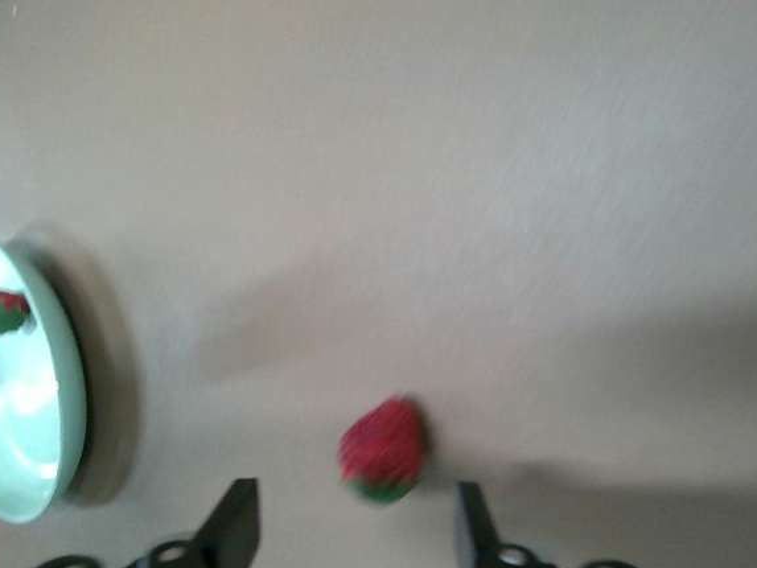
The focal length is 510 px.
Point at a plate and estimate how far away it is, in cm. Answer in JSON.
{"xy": [27, 422], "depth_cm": 34.8}
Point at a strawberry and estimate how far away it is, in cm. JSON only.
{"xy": [382, 448], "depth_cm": 17.8}
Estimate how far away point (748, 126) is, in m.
0.135
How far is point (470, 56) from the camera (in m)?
0.170
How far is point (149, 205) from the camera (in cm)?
26.3
